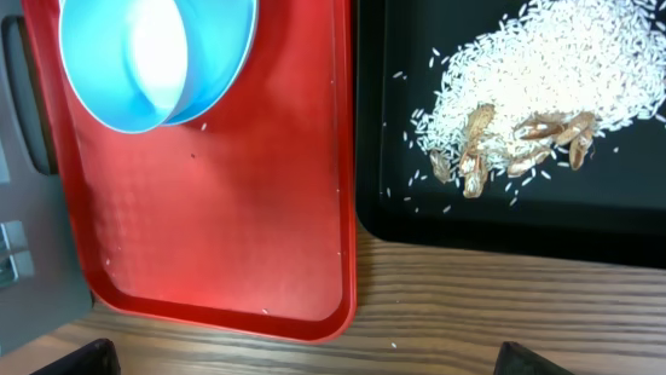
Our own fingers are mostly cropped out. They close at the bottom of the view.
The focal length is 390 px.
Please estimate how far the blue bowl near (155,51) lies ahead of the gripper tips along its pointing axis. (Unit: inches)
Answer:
Estimated 11.2in.
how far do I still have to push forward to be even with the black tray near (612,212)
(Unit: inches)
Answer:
Close to 6.2in.
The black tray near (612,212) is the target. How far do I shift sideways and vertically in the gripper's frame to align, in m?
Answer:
It's 0.196m right and 0.031m down in the gripper's frame.
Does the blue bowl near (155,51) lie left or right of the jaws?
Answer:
For the blue bowl near (155,51), it's left.
